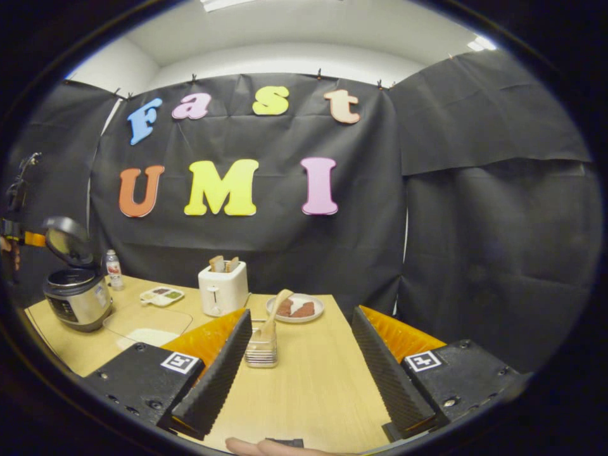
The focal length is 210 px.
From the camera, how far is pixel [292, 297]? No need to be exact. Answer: It's 77cm away.
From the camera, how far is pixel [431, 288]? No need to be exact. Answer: It's 78cm away.
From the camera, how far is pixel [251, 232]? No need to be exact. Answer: It's 94cm away.
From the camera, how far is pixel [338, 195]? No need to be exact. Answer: It's 98cm away.
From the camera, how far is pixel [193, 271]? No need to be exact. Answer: It's 89cm away.
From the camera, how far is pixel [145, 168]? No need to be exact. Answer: It's 83cm away.
